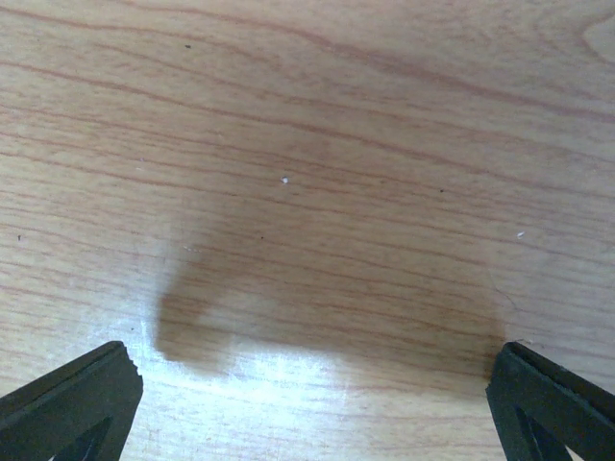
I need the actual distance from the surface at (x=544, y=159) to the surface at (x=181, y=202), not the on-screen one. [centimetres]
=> Around 9.0 centimetres, point to point.
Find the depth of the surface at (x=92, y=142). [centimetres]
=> Close to 9.7 centimetres.
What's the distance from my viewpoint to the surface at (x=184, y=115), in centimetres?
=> 9.4 centimetres from the camera.
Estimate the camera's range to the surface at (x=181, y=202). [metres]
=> 0.098 metres or so.
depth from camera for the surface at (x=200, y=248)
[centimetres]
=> Maybe 9.9 centimetres.
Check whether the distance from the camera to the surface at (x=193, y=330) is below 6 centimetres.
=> no
